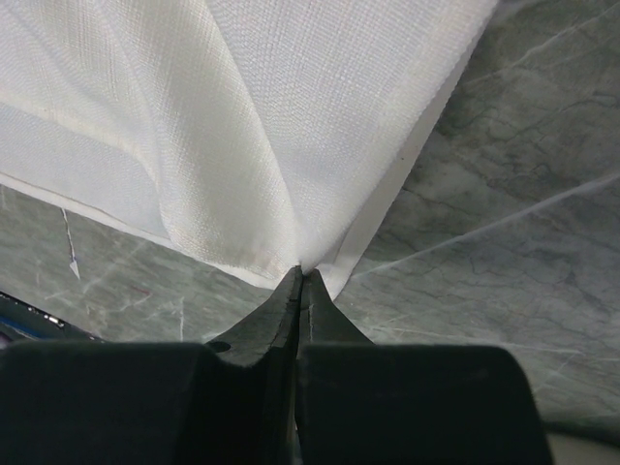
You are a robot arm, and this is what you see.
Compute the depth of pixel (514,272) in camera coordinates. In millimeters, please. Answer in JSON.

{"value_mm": 146}

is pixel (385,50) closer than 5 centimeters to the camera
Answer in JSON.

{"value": false}

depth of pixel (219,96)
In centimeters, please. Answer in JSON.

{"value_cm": 12.7}

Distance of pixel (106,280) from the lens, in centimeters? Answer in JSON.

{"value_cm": 25.7}

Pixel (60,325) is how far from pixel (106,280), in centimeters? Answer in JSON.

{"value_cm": 14.2}

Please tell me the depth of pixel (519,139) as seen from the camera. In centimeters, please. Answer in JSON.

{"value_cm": 11.1}

